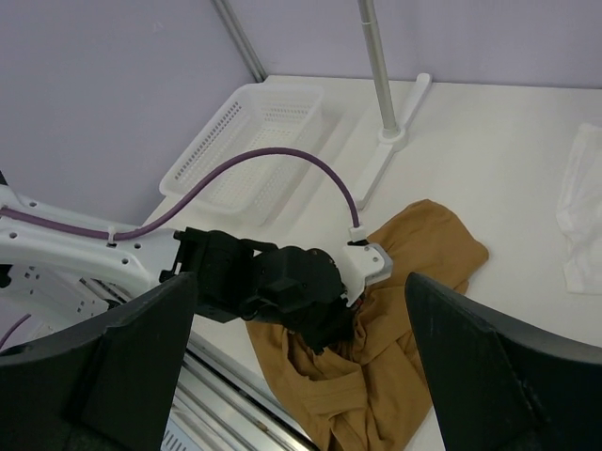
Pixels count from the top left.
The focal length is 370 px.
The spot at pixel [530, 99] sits 26.7 inches from the camera.
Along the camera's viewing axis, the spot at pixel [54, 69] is 28.0 inches out.
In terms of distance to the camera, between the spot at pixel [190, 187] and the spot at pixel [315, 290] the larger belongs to the spot at pixel [190, 187].
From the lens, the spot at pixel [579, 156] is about 22.5 inches away.
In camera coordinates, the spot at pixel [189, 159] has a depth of 32.4 inches.
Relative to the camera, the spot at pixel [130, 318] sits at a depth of 3.7 inches.
